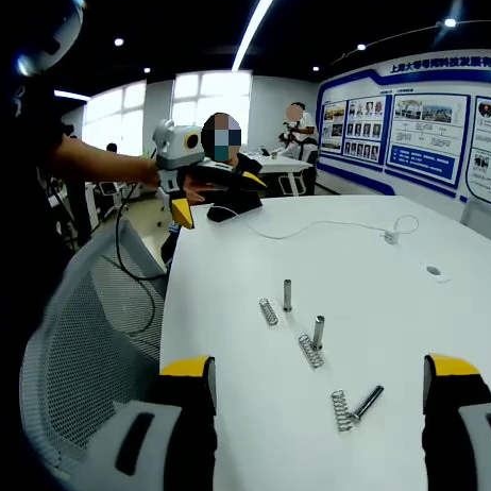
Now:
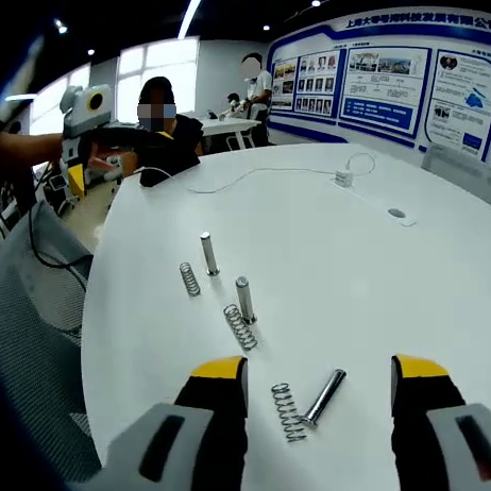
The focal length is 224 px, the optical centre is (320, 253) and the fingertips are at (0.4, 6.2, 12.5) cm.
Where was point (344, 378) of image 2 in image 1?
[382, 391]
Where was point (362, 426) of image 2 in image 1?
[392, 425]
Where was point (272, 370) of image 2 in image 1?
[333, 382]
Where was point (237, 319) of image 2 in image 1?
[308, 345]
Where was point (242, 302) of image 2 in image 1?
[316, 334]
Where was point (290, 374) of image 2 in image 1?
[345, 386]
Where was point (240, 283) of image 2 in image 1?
[318, 320]
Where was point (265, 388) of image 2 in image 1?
[327, 394]
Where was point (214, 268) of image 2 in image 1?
[288, 305]
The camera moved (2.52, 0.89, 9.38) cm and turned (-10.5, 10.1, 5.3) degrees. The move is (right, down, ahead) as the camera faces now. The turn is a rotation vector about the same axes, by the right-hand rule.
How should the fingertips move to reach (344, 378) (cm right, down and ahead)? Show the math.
Same point in image 1: (382, 391)
Lens distortion: too large to triangulate
Estimated depth ≈ 17.8 cm
Right of the camera ≈ 2.1 cm
Down from the camera ≈ 11.2 cm
Offset = (right, down, depth) − fingertips = (2.1, 11.2, 17.8) − (0.4, 6.2, 12.5) = (1.7, 5.0, 5.3) cm
Would the fingertips close on that exact spot? no
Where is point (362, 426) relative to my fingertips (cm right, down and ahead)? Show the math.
Same point in image 1: (392, 425)
Lens distortion: too large to triangulate
Estimated depth ≈ 14.2 cm
Right of the camera ≈ 3.5 cm
Down from the camera ≈ 14.3 cm
Offset = (right, down, depth) − fingertips = (3.5, 14.3, 14.2) − (0.4, 6.2, 12.5) = (3.1, 8.1, 1.7) cm
Would the fingertips close on that exact spot? no
